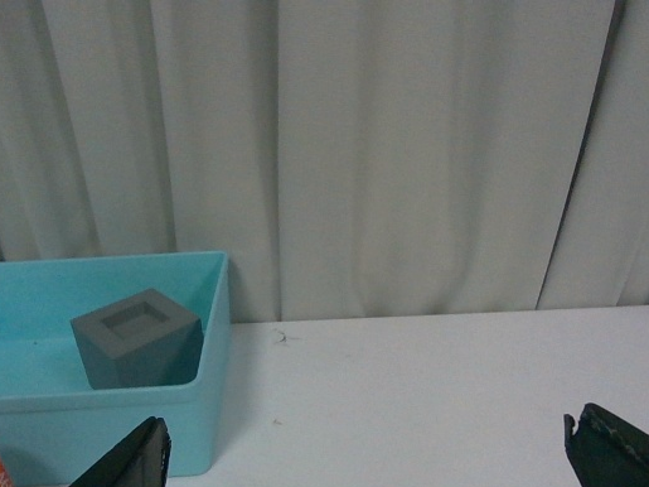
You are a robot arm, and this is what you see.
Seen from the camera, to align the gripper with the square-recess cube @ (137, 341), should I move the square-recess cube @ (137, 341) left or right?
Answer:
right
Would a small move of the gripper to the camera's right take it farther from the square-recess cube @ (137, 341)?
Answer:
yes
